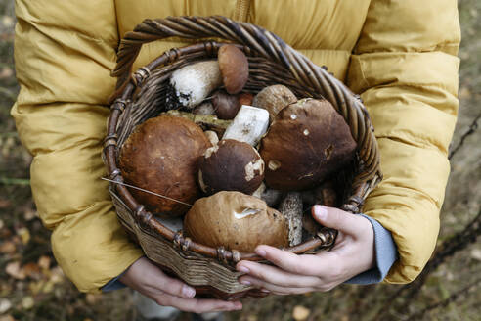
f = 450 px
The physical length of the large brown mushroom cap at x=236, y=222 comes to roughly 4.1 inches.
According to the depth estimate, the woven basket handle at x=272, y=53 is 17.3 inches from the camera.
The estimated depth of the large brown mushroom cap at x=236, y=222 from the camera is 17.8 inches.
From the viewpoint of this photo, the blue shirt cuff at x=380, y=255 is 19.7 inches away.
